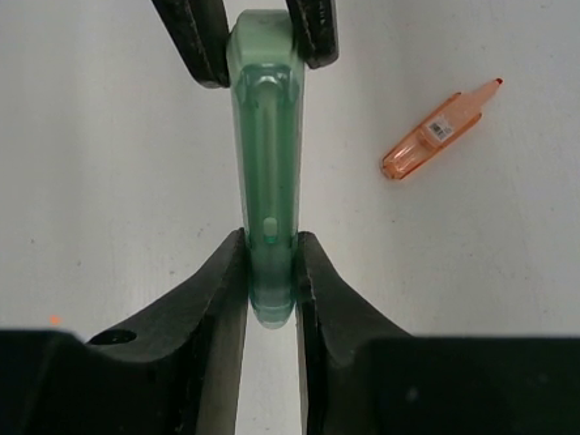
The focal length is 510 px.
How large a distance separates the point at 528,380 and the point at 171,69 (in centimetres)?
39.0

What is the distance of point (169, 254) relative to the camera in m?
0.361

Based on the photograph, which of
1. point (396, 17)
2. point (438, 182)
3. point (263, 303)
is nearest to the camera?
point (263, 303)

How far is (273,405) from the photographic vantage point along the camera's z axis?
343mm

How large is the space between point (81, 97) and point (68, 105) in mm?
11

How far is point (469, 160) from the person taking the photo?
372mm

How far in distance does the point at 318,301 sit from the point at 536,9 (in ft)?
1.312

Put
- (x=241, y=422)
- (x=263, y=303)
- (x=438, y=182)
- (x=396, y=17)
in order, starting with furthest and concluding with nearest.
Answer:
1. (x=396, y=17)
2. (x=438, y=182)
3. (x=241, y=422)
4. (x=263, y=303)

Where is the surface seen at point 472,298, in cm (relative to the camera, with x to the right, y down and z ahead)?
(12.6, 5.6, 35.4)

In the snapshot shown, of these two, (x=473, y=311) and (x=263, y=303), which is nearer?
(x=263, y=303)

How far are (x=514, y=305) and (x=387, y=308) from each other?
0.088 metres

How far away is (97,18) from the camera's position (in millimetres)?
396

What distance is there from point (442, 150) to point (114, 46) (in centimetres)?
26.4

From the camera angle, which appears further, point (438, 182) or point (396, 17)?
point (396, 17)

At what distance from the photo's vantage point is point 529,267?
0.358 metres

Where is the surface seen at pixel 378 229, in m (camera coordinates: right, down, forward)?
(0.062, 0.008, 0.363)

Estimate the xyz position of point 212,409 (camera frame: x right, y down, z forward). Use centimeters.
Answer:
(-1.2, 2.9, 7.9)

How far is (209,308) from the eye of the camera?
0.297 ft

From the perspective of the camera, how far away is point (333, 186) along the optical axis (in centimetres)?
37.0

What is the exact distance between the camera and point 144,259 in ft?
1.183

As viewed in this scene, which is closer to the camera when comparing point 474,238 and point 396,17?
point 474,238

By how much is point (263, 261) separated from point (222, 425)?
0.039 m

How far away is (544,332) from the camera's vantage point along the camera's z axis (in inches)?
13.76
